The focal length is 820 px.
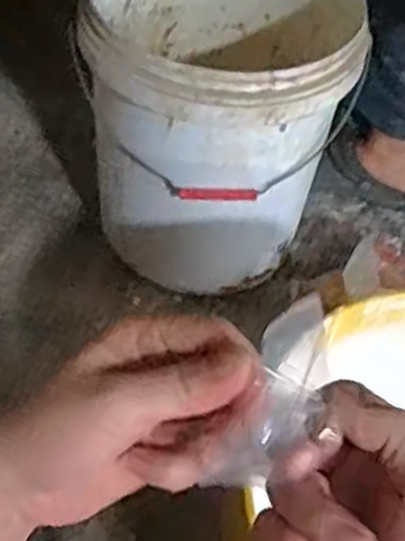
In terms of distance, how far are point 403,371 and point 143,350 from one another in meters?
0.387

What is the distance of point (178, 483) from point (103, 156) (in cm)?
70.3

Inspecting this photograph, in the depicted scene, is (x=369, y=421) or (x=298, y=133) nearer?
(x=369, y=421)

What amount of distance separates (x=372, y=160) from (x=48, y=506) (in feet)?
2.991

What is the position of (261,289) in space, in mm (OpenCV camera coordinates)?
(76, 25, 1071)

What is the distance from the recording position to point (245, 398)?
1.011 ft

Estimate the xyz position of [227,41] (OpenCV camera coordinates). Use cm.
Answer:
(3.3, -30.4, 108.6)

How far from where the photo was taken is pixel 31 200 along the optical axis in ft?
3.722

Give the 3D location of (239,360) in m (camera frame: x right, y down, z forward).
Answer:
(0.014, 0.033, 0.308)

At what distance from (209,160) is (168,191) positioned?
68 millimetres

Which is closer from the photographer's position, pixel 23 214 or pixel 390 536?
pixel 390 536

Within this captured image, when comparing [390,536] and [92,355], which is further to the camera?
[92,355]

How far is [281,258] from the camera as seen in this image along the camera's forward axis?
43.71 inches

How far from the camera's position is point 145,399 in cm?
30.6

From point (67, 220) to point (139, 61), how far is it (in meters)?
0.372

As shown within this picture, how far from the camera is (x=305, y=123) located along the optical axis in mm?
861

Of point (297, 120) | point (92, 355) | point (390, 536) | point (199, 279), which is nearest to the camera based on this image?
point (390, 536)

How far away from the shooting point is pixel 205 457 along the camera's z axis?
341 millimetres

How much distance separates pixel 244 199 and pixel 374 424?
639mm

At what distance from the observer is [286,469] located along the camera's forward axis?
0.299 metres

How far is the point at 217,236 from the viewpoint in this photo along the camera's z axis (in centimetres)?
98.4

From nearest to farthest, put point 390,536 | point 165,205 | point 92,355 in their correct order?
point 390,536 < point 92,355 < point 165,205

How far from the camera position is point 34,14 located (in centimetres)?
130.4
